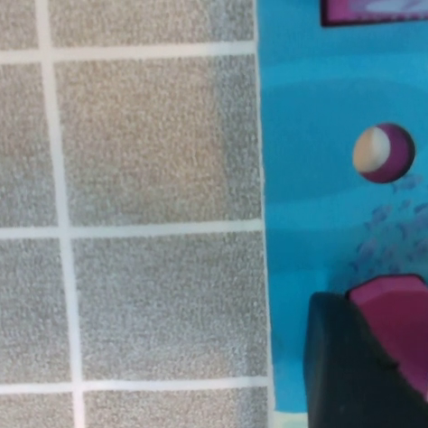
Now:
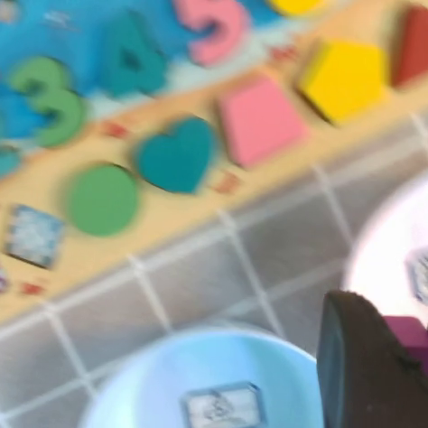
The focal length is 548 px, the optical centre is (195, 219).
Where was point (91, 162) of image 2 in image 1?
out of view
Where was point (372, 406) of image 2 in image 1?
on the gripper
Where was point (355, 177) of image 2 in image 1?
out of view
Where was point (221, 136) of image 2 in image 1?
out of view
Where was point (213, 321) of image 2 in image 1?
out of view
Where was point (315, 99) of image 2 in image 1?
out of view
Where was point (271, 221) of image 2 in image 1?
out of view
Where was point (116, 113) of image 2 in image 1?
out of view
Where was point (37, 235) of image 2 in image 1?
out of view
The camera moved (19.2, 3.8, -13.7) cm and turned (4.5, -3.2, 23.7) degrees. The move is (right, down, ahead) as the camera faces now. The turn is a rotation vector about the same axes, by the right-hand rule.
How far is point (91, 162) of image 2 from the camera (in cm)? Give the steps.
Match in image 1: out of view, so can't triangulate
Estimated depth: about 25.8 cm
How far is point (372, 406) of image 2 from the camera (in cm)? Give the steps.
Match in image 1: it moves with the camera, so can't triangulate
Estimated depth: about 7.0 cm
